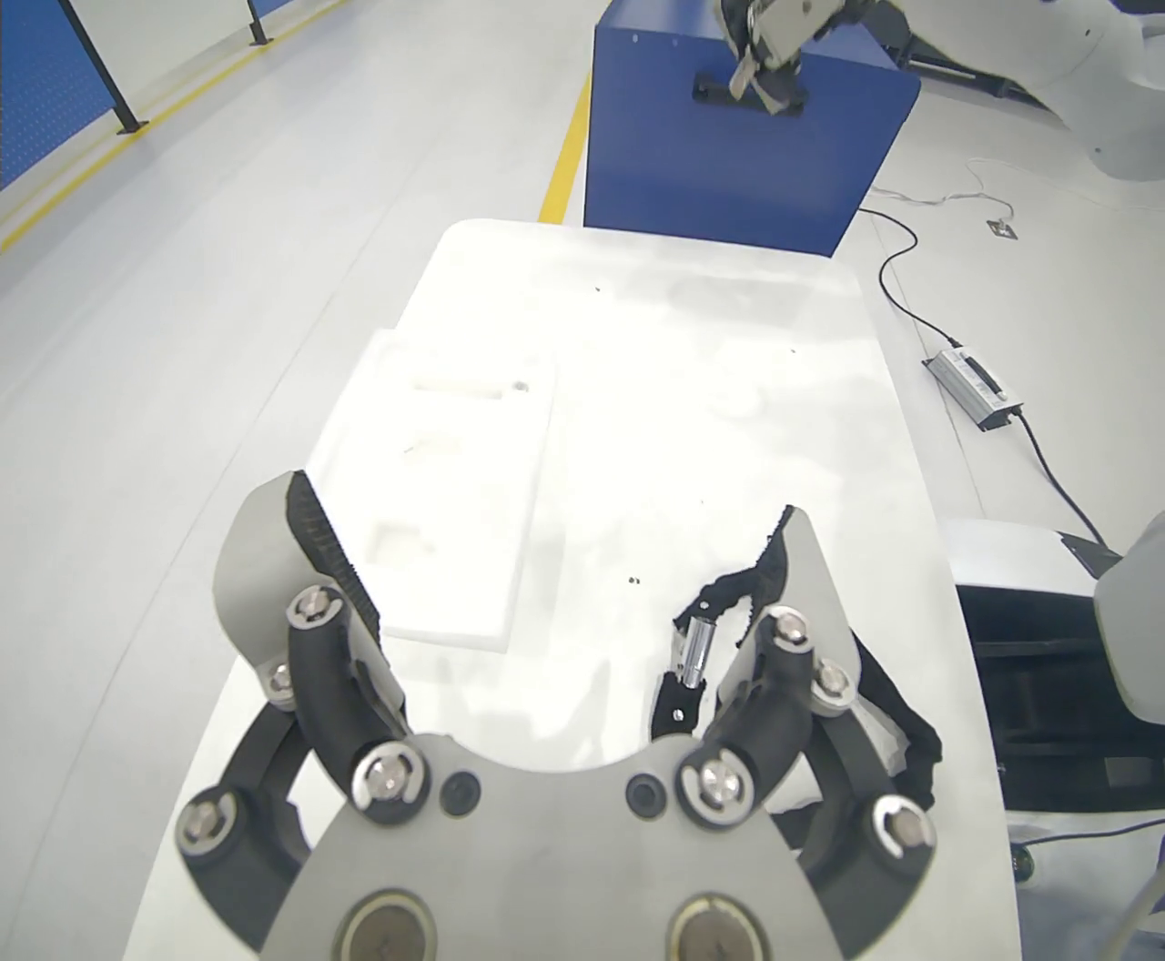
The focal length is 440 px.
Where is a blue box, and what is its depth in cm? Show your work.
Position in the image: (728, 155)
Opposite edges: (590, 106), (891, 144)
Size in pixels = sqrt((891 - 590)^2 + (144 - 106)^2) = 303 px
Actual size ≈ 40.3 cm
Depth = focal length * actual size / size in pixels = 440 * 40.3 / 303 = 58.5 cm
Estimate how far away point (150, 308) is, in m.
1.448
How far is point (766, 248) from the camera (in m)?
0.671
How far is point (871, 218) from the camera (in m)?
1.774
